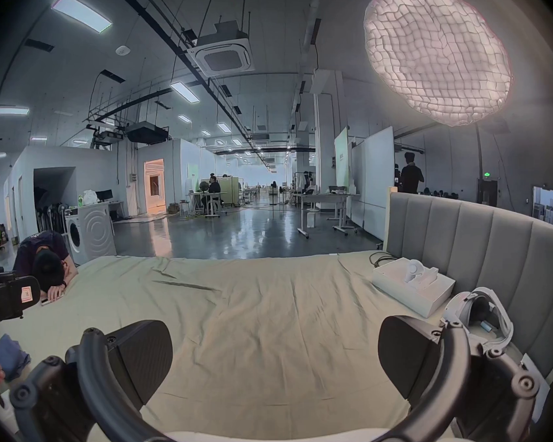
| distance from camera to pixel (340,273) | 0.77 m. |
| pixel (233,180) vs pixel (352,250) nearer | Pixel (352,250). |
| foreground pick, pixel (337,293) vs pixel (384,161) | Pixel (337,293). |
